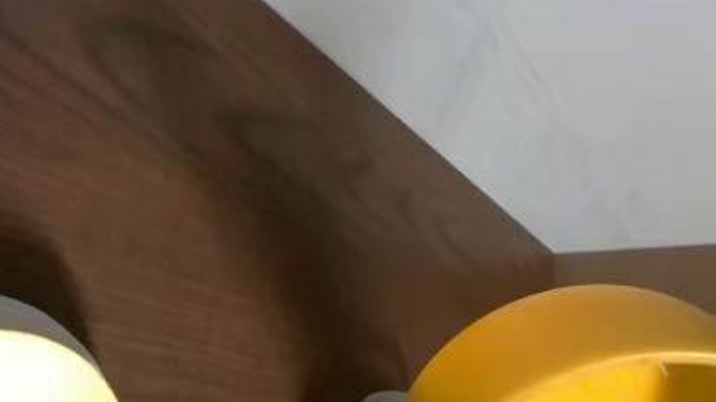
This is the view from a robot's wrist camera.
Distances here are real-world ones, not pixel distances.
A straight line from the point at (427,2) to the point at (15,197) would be 304mm long.
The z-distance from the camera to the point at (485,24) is 467mm.
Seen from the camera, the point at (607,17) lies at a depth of 448mm.
